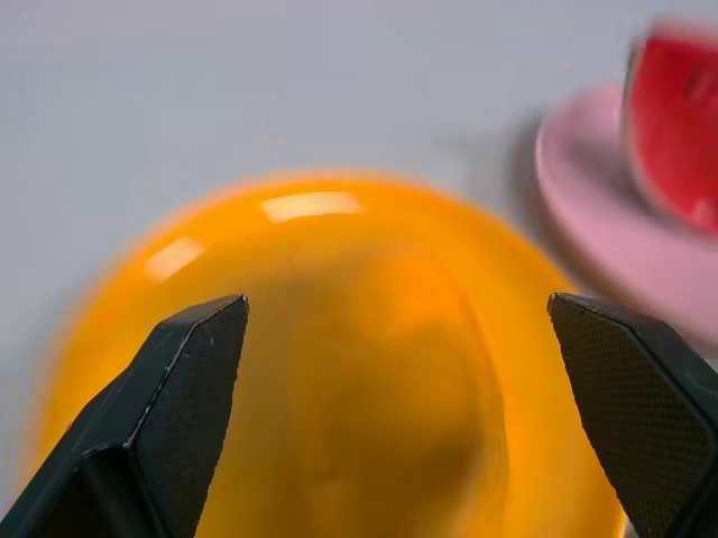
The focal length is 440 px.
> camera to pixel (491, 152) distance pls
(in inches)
9.7
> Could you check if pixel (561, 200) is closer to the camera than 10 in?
yes
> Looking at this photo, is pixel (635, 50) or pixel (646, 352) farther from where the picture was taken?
pixel (635, 50)
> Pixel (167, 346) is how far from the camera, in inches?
2.8
